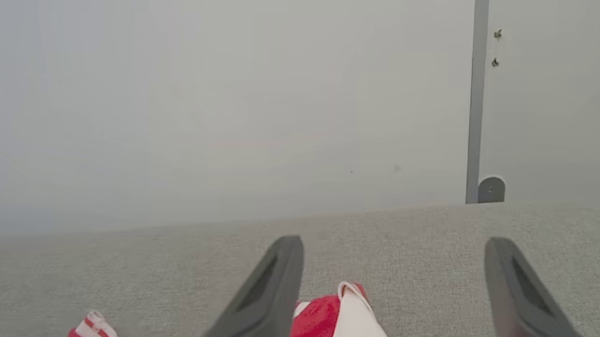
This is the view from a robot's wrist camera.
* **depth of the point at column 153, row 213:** 694 mm
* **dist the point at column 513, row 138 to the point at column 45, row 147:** 639 mm
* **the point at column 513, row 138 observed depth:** 647 mm
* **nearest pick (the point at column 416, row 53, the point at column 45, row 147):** the point at column 416, row 53
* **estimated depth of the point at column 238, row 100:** 612 mm
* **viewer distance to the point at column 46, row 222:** 711 mm
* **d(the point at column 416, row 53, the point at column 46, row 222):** 557 mm
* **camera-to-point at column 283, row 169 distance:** 651 mm
